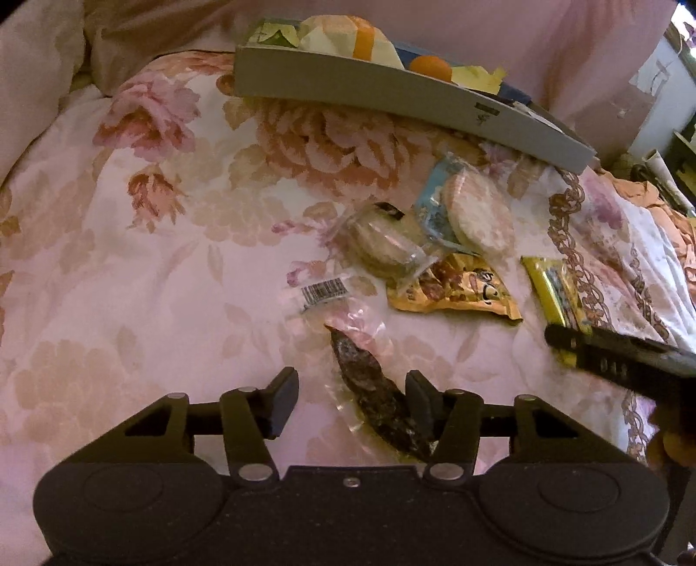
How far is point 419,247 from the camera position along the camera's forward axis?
203 millimetres

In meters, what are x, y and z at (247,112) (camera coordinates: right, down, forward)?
(-0.080, -0.144, 0.211)

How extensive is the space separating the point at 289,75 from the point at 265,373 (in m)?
0.178

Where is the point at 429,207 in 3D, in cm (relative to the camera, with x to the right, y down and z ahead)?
(6.0, -7.3, 24.1)

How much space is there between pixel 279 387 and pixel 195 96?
0.747ft

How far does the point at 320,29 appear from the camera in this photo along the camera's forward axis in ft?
0.569

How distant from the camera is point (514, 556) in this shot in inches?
1.38

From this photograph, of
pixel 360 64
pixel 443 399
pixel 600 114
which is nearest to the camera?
pixel 443 399

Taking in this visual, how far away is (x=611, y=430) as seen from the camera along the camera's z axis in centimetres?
18.4

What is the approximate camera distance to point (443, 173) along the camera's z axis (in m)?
0.252

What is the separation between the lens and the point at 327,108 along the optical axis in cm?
22.0

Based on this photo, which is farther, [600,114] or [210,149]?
[600,114]

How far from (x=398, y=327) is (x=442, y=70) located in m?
0.213

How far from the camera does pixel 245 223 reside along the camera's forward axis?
0.668 ft

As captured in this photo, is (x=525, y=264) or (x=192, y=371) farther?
(x=525, y=264)

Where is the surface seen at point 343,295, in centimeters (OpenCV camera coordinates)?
(-0.5, -0.3, 19.8)

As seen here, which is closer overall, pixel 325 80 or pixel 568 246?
pixel 325 80

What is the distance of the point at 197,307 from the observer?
0.162 meters

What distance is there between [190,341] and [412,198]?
196 millimetres

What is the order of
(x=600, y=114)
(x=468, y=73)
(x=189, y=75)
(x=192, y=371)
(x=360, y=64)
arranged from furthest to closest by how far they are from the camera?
1. (x=600, y=114)
2. (x=468, y=73)
3. (x=189, y=75)
4. (x=360, y=64)
5. (x=192, y=371)

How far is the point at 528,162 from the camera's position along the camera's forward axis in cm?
26.5

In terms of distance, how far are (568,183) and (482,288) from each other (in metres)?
0.203

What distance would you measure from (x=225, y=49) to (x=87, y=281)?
269 mm
